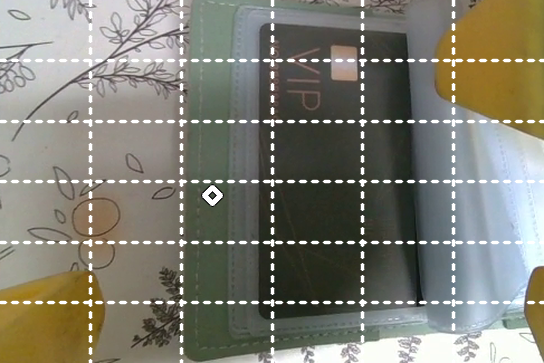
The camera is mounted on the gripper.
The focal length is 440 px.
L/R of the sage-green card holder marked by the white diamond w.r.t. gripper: left
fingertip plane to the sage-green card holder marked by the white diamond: 3.4 centimetres
